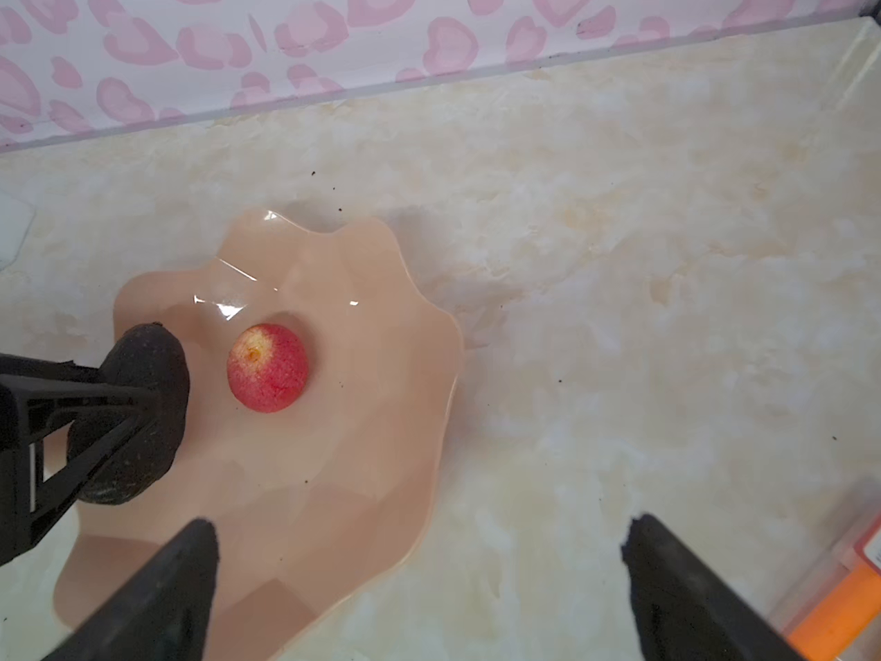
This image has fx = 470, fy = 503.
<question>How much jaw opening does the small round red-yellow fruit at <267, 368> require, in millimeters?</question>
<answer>50 millimeters wide.</answer>
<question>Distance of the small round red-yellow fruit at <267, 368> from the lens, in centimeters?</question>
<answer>I'd estimate 28.9 centimeters.</answer>
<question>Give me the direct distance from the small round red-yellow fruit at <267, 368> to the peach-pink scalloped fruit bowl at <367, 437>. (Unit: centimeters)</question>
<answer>Roughly 7.4 centimeters.</answer>
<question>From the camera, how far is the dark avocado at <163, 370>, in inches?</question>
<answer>Its depth is about 10.6 inches.</answer>
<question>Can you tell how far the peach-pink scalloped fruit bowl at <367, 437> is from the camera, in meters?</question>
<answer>0.292 meters.</answer>
